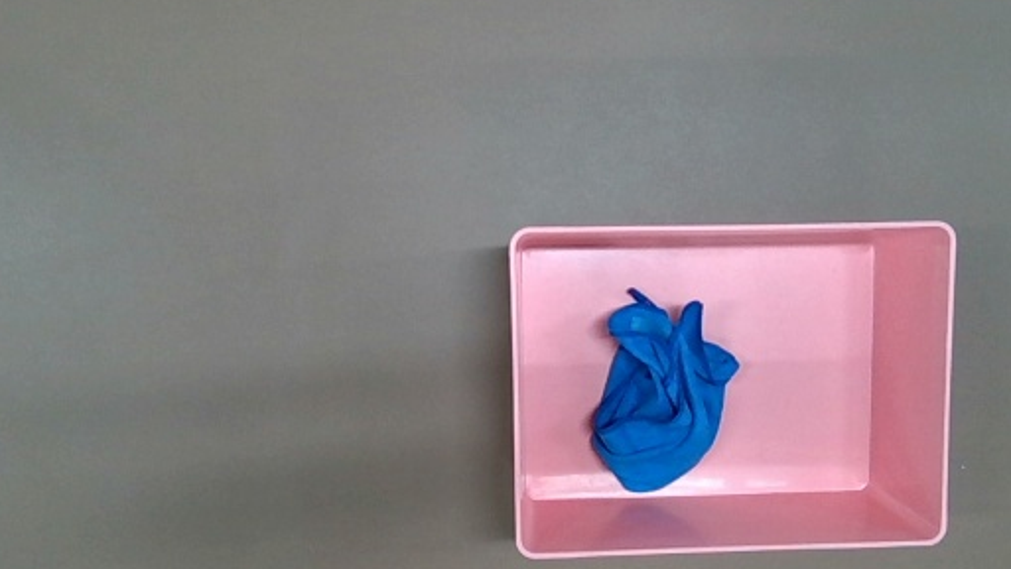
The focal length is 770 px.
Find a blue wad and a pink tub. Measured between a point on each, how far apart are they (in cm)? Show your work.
Blue wad: at (661, 398), depth ≈ 60.3 cm
Pink tub: at (732, 524), depth ≈ 60.8 cm
Gap across the image ≈ 11.7 cm
Depth gap = 60.8 − 60.3 = 0.5 cm
Distance = √(gap across the image² + depth gap²) = √(11.7² + 0.5²) = 11.7 cm
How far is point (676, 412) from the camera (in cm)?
60.9
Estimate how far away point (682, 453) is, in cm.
62.7
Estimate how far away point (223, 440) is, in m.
0.64
